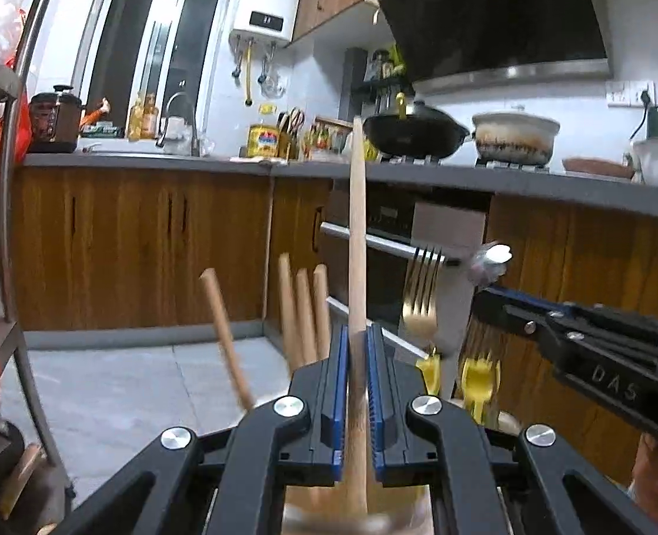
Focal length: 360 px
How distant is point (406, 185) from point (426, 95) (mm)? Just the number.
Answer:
891
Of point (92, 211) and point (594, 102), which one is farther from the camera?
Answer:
point (92, 211)
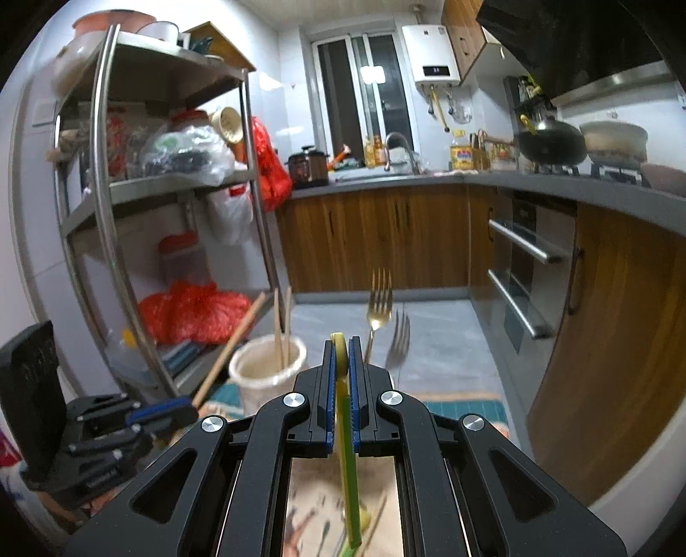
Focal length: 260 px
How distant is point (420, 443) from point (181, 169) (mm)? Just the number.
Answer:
629
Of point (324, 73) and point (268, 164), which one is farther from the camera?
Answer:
point (324, 73)
